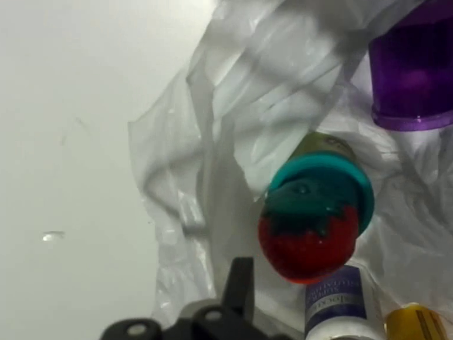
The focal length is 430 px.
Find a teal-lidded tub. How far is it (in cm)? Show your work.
Position in the image: (363, 188)
Opposite edges: (269, 185), (360, 234)
Size in pixels = sqrt((360 - 269)**2 + (234 - 185)**2) = 103 px
Actual size ~ 4.7 cm
Distance from the camera = focal length * actual size / size in pixels = 430 * 4.7 / 103 = 19.6 cm
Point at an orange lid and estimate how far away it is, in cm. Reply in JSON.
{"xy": [419, 332], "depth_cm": 26.4}
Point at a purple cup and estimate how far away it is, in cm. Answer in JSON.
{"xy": [419, 76], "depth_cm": 18.7}
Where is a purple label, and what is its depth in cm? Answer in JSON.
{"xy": [340, 306], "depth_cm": 23.7}
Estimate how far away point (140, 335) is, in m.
0.104
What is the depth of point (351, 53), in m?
0.161
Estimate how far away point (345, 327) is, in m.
0.223
